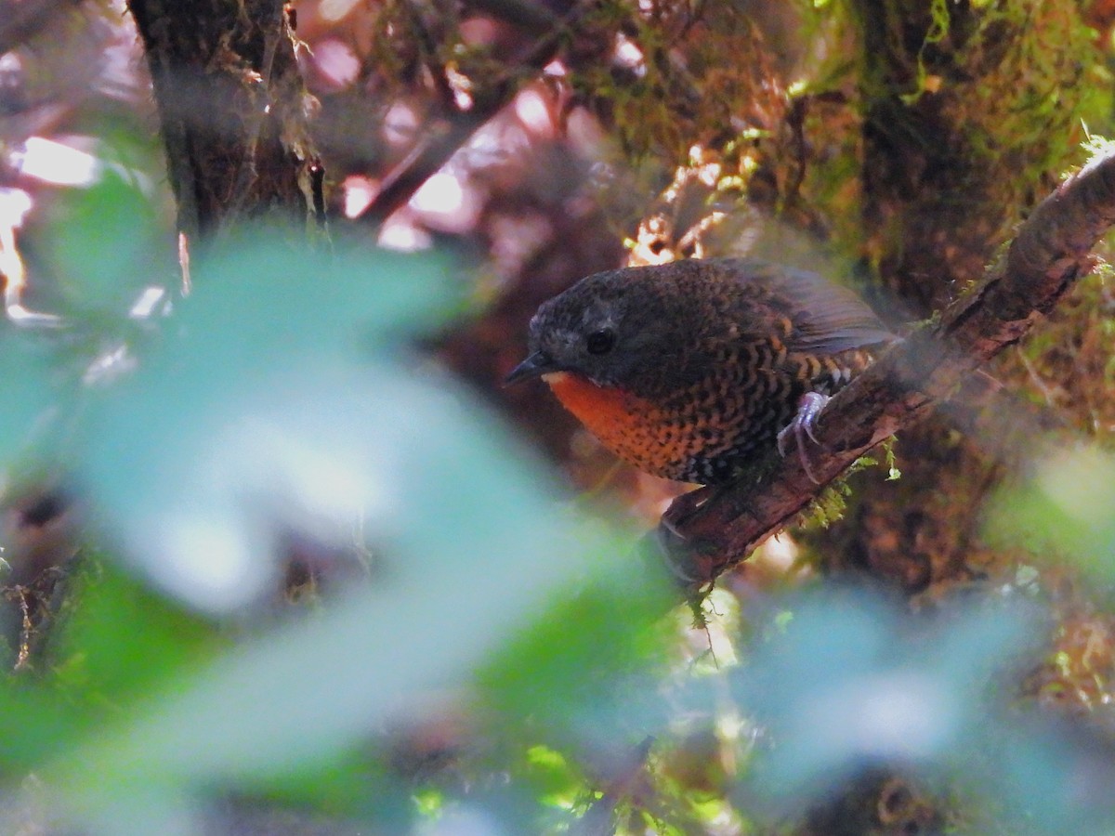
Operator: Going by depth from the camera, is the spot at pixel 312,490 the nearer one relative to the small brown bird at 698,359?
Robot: yes
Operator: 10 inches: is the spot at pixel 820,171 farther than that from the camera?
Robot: yes
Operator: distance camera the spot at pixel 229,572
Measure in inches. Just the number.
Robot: 8
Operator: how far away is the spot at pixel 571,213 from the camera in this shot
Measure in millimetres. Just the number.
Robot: 490
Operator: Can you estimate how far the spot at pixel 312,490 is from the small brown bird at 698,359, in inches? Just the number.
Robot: 9
